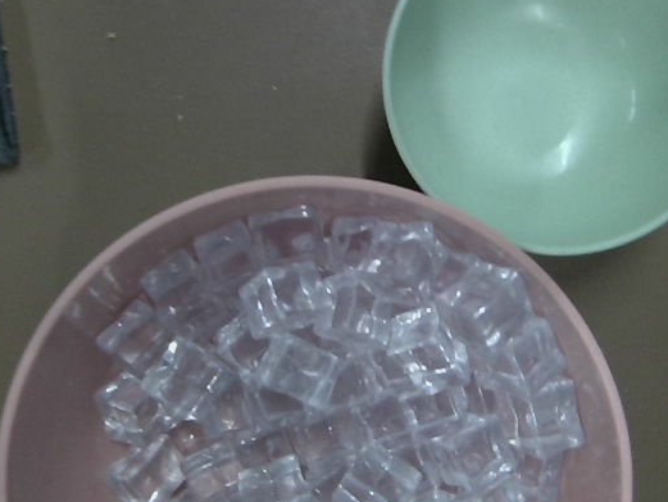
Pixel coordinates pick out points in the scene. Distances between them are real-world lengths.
Find the distance between the point at column 525, row 292 and the point at column 92, row 320.
Answer:
14.6 cm
what's the real distance the point at column 509, row 426 to the point at column 53, row 141
Answer:
23.8 cm
Straight-line distance, the point at column 41, row 134 to the point at column 131, row 306?
Answer:
11.8 cm
camera to the point at column 41, row 134 longer than camera to the point at column 92, row 320?
Answer:
yep
